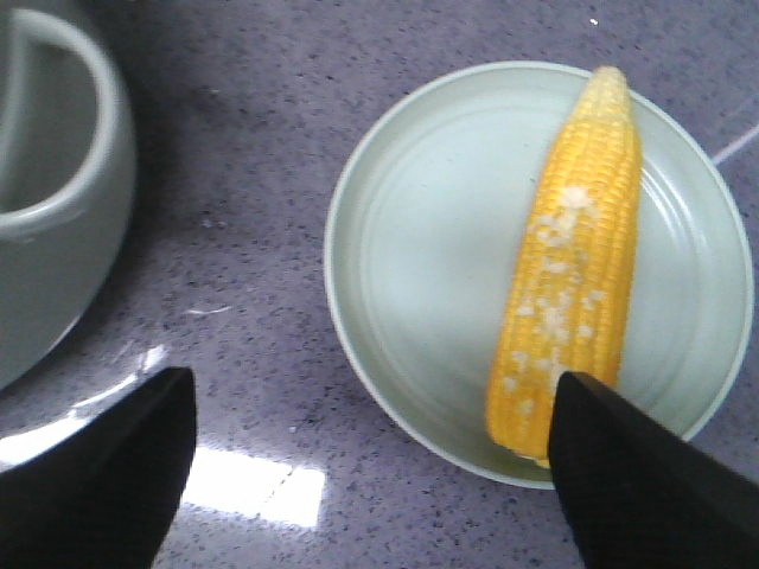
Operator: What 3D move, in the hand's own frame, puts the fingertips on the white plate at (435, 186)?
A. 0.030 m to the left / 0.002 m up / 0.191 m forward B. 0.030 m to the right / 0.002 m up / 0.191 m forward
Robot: B
